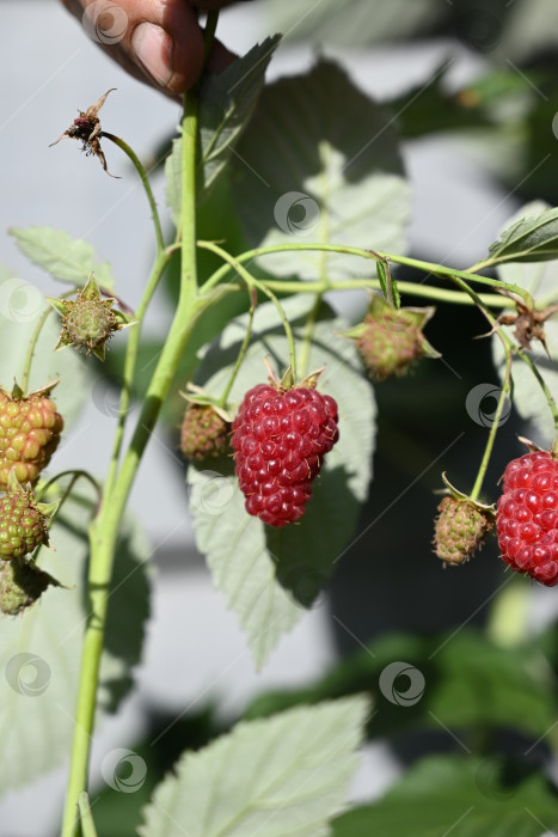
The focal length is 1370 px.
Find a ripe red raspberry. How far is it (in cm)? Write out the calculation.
Pixel: (282, 448)
Edge pixels: (267, 523), (294, 388)
Size in the image = sqrt((294 - 267)^2 + (523 - 388)^2) = 138 px
Real size ≈ 2.3 cm
Depth = focal length * real size / size in the image = 1370 * 2.3 / 138 = 22.8 cm
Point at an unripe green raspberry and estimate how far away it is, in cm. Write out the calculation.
Pixel: (391, 338)
Edge pixels: (360, 352), (433, 312)
Size in the image = sqrt((433 - 360)^2 + (352 - 312)^2) = 83 px
Real size ≈ 1.5 cm
Depth = focal length * real size / size in the image = 1370 * 1.5 / 83 = 24.8 cm
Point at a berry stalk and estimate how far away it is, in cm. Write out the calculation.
Pixel: (372, 256)
Edge pixels: (200, 244), (529, 294)
Size in the image = sqrt((529 - 200)^2 + (294 - 244)^2) = 333 px
Real size ≈ 5.2 cm
Depth = focal length * real size / size in the image = 1370 * 5.2 / 333 = 21.4 cm
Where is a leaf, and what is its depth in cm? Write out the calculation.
Pixel: (338, 489)
Edge pixels: (259, 665), (306, 299)
Size in the image = sqrt((306 - 259)^2 + (665 - 299)^2) = 369 px
Real size ≈ 6.9 cm
Depth = focal length * real size / size in the image = 1370 * 6.9 / 369 = 25.6 cm
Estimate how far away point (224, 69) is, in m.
0.232
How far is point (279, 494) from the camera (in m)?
0.223
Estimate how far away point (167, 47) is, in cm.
23.3
